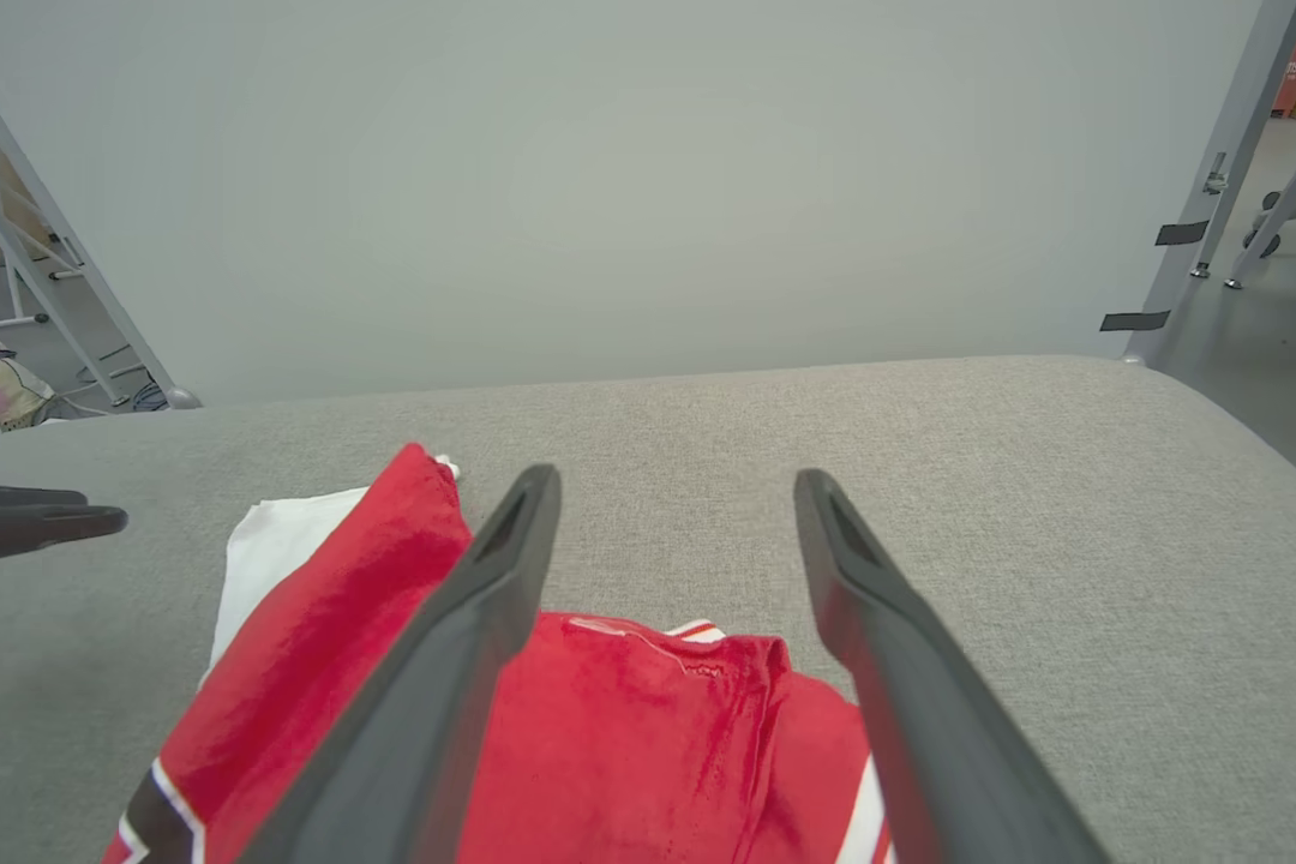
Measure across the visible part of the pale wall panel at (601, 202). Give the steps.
Actual size ≈ 118.2 cm
Edge pixels: (57, 202), (1185, 202)
Size in pixels = 1185 − 57 = 1128 px
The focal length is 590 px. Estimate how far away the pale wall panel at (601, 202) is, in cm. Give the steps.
Depth = focal length × actual size / size in pixels = 590 × 118.2 / 1128 = 61.8 cm
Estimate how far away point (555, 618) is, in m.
0.24
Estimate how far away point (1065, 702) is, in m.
0.23
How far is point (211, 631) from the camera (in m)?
0.28
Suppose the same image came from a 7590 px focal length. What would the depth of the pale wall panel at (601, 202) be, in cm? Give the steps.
Depth = focal length × actual size / size in pixels = 7590 × 118.2 / 1128 = 795.3 cm
